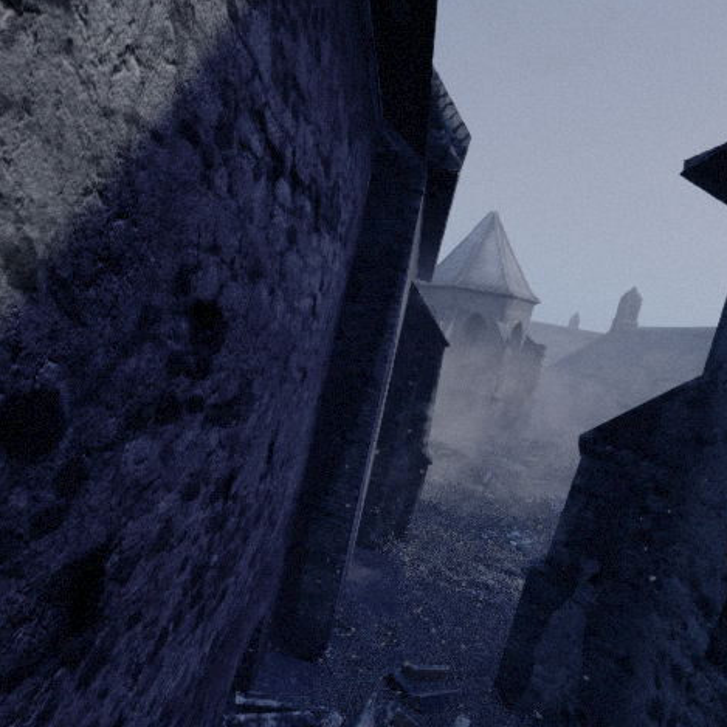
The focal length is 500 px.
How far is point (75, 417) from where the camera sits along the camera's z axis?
1.29 metres

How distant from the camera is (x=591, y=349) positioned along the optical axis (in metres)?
51.9

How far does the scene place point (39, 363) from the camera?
112 cm

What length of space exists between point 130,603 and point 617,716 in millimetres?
6304

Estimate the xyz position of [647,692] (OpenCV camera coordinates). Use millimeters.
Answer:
(2985, 3503, 5349)

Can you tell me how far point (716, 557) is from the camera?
487 centimetres

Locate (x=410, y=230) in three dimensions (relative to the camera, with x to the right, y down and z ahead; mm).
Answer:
(548, -1641, 6373)

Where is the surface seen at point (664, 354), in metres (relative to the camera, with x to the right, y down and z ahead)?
(21.80, -0.52, 38.55)

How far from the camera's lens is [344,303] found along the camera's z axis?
649 centimetres

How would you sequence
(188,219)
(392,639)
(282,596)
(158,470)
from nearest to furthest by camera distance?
(188,219) → (158,470) → (282,596) → (392,639)

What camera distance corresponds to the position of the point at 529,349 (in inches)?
1125

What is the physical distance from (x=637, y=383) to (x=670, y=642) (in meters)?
33.8

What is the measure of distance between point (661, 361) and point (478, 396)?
1802cm

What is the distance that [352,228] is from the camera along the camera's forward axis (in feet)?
18.5

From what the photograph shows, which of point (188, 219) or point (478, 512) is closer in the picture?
point (188, 219)

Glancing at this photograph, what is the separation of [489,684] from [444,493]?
882 cm

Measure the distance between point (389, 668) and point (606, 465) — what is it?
3944mm

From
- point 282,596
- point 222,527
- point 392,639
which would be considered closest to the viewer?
point 222,527

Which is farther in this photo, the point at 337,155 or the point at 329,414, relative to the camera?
the point at 329,414

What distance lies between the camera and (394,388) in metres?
10.6

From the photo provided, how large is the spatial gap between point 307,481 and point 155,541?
4.85 meters

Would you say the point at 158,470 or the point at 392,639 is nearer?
the point at 158,470

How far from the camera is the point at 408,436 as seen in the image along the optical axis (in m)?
10.7
